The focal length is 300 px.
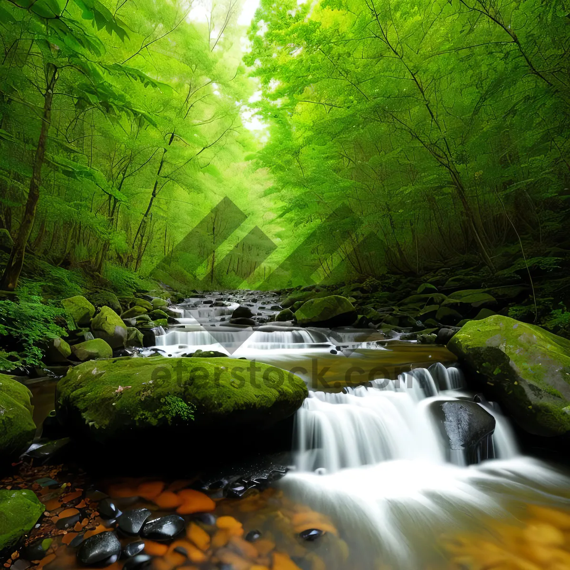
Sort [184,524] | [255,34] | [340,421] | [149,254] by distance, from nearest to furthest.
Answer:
[184,524], [340,421], [255,34], [149,254]

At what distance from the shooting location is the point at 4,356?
3549 millimetres

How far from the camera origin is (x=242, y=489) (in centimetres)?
254

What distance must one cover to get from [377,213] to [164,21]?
299 inches

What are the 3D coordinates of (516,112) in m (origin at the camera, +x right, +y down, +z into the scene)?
(3.42, -2.55, 4.50)

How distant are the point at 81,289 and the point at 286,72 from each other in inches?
256

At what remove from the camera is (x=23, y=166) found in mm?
4336

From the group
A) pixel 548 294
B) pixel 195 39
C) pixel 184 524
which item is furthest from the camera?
pixel 195 39

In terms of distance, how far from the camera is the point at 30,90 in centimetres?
500

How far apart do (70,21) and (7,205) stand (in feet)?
20.7

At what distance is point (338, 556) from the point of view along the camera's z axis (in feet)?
6.60

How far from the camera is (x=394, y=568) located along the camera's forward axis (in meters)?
1.97

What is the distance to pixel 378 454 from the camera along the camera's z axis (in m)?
3.27

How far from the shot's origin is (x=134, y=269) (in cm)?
1122

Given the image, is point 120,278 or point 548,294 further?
point 120,278

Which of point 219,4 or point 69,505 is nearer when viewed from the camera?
point 69,505

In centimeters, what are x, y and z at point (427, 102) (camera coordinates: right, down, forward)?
(275, -351, 587)

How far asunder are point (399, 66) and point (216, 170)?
6.98 m

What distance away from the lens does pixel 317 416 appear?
3.41m

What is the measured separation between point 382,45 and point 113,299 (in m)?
8.67

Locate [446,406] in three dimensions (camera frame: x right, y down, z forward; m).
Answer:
(1.85, 1.40, 3.49)

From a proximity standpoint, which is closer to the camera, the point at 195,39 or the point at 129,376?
the point at 129,376

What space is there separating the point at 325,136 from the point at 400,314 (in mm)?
5238
